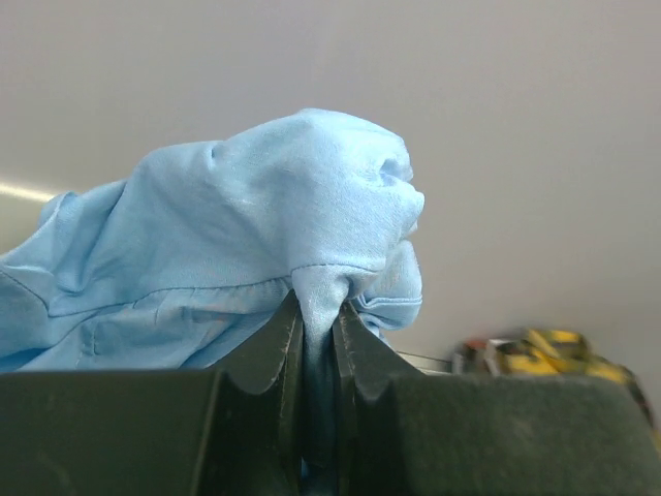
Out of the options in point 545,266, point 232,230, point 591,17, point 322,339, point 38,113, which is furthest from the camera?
point 545,266

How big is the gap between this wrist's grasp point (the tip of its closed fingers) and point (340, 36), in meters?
0.275

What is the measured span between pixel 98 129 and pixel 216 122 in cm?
12.2

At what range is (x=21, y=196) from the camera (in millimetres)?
455

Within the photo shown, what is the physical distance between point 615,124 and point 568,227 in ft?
0.493

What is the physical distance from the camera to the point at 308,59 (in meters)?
0.354

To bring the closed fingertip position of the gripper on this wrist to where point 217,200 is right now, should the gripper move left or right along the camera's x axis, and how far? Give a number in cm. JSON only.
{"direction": "left", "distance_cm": 3.8}

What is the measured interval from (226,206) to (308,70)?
0.259m

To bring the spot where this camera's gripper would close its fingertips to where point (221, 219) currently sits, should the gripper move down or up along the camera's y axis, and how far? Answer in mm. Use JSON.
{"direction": "up", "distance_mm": 30}

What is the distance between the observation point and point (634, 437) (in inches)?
1.19

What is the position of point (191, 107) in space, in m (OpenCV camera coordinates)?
(-0.126, -0.138, 0.388)

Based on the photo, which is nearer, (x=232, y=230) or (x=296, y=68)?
(x=232, y=230)

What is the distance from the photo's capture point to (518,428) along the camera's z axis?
1.20 inches

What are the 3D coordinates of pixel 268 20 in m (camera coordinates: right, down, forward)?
(-0.045, -0.190, 0.329)

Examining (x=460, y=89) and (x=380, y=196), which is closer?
(x=380, y=196)

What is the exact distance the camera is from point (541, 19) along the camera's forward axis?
32.5cm

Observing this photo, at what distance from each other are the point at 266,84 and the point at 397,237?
0.291 meters

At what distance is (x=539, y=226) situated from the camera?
1.668 ft

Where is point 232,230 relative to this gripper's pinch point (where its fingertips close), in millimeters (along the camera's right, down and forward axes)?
(-32, -26, 3)

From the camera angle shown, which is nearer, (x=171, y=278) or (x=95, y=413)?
(x=95, y=413)

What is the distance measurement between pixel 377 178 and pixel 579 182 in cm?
42.2

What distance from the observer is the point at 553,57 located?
34.8 cm

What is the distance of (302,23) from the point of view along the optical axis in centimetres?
33.1

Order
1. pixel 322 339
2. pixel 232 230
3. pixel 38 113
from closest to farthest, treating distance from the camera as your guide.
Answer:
1. pixel 322 339
2. pixel 232 230
3. pixel 38 113

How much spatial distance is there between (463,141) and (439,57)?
0.315ft

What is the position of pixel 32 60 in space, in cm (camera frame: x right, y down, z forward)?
(-25.7, -16.9, 35.4)

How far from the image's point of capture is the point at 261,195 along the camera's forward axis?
0.477 ft
